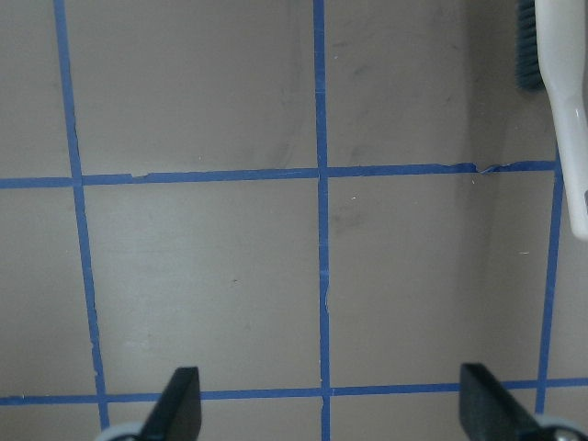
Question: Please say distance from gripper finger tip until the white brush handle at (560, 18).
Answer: 35.9 cm

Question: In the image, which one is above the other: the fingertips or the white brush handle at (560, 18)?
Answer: the white brush handle at (560, 18)

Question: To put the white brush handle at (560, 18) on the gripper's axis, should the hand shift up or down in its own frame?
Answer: up

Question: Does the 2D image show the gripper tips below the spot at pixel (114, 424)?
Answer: no

